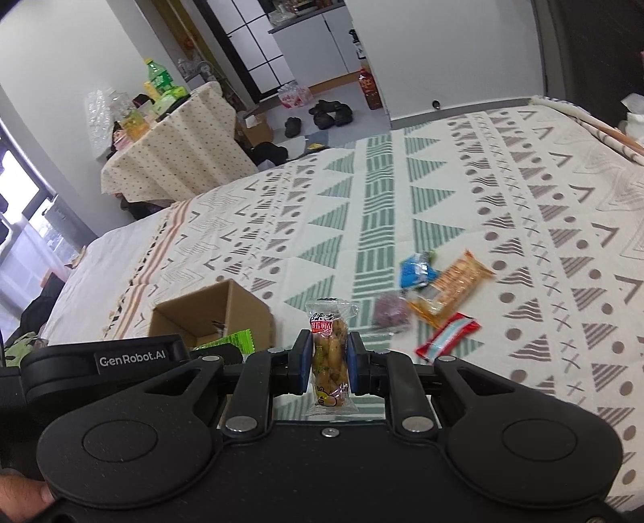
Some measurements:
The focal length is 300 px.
Give me the range from the camera to the surface at (x=279, y=101).
a: 1.651 m
b: 2.677 m
c: 7.038 m
d: 4.340 m

b: 2.677 m

Do you think the surface at (x=572, y=371) or the surface at (x=362, y=220) is closer to the camera?
a: the surface at (x=362, y=220)
b: the surface at (x=572, y=371)

b: the surface at (x=572, y=371)

Would you say the surface at (x=262, y=411) is behind the surface at (x=247, y=194), depth-wise, from the camera's view?
a: No
b: Yes

a: No

Between the surface at (x=434, y=329) and the surface at (x=244, y=480), which is further from where the shot was taken?
a: the surface at (x=244, y=480)
b: the surface at (x=434, y=329)

b: the surface at (x=434, y=329)

Could you tell me how far apart the surface at (x=247, y=194) and the surface at (x=572, y=371) really are?
a: 0.482 m
b: 0.708 m

b: 0.708 m

What's the length of the vector from the surface at (x=279, y=101) to the surface at (x=262, y=411)?
a: 3.137 m
b: 5.817 m

a: 3.137 m

